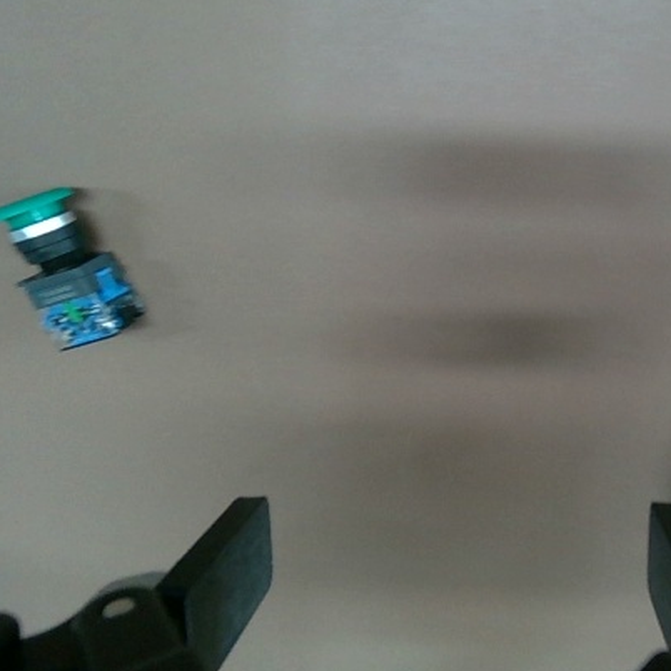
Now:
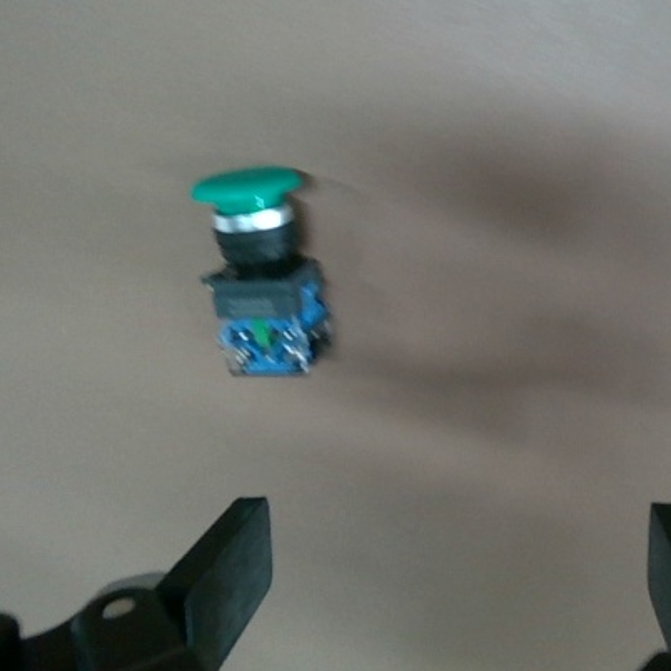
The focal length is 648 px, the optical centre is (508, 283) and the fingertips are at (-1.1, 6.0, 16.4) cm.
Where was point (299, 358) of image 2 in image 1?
[107, 325]
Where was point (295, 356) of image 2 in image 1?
[103, 324]
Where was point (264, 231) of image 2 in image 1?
[48, 233]
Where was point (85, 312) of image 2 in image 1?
out of view
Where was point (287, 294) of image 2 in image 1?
[81, 278]
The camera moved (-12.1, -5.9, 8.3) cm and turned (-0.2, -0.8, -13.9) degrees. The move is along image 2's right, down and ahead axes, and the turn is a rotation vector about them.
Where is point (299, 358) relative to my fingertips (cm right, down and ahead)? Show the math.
In image 1: (107, 325)
Lens distortion: small
Without the rotation = (107, 325) rotated by (0.2, 0.8, 13.9) degrees = (121, 227)
Disparity in x = 121 - 299 = -178 px
Pixels from centre = 121 - 508 = -387 px
Depth = (focal length * move right - pixels from centre * move ahead) / disparity = (648 * (-12.1) - (-387) * 8.3) / (-178) = (-7840.8 - (-3212.1)) / (-178) = -4628.7 / (-178) = 26.0 cm
Right of the camera = (x - centre x) * depth / focal length = (299 - 508) * 26.0 / 648 = -8.4 cm
Down from the camera = (y - centre y) * depth / focal length = (358 - 283) * 26.0 / 648 = 3.0 cm
Offset = (right, down, depth) - fingertips = (-8.4, 3.0, 26.0) - (-1.1, 6.0, 16.4) = (-7.3, -3.0, 9.6) cm
Between the fingers? no
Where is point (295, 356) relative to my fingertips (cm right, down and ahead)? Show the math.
In image 1: (103, 324)
Lens distortion: small
Without the rotation = (103, 324) rotated by (0.2, 0.8, 13.9) degrees = (118, 225)
Disparity in x = 118 - 295 = -177 px
Pixels from centre = 118 - 508 = -390 px
Depth = (focal length * move right - pixels from centre * move ahead) / disparity = (648 * (-12.1) - (-390) * 8.3) / (-177) = (-7840.8 - (-3237)) / (-177) = -4603.8 / (-177) = 26.0 cm
Right of the camera = (x - centre x) * depth / focal length = (295 - 508) * 26.0 / 648 = -8.5 cm
Down from the camera = (y - centre y) * depth / focal length = (356 - 283) * 26.0 / 648 = 2.9 cm
Offset = (right, down, depth) - fingertips = (-8.5, 2.9, 26.0) - (-1.1, 6.0, 16.4) = (-7.4, -3.1, 9.6) cm
Between the fingers? no
